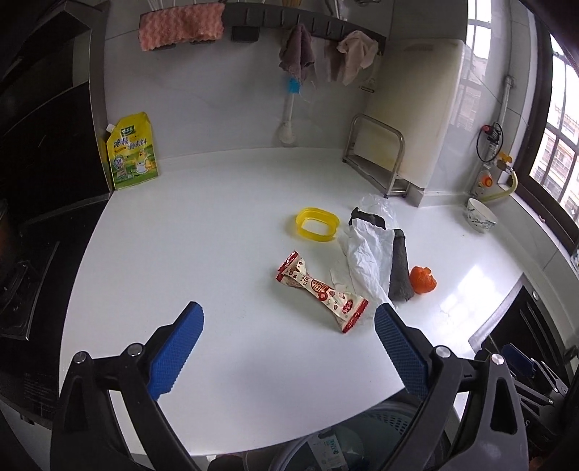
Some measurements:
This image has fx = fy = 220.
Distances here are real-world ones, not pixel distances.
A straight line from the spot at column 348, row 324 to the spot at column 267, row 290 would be 11.1 centimetres long.
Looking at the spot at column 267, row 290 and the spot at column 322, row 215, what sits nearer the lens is the spot at column 267, row 290.
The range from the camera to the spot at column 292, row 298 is 27.9 centimetres.
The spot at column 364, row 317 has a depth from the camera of 26.6 centimetres.
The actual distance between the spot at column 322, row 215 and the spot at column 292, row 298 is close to 18.2 centimetres.
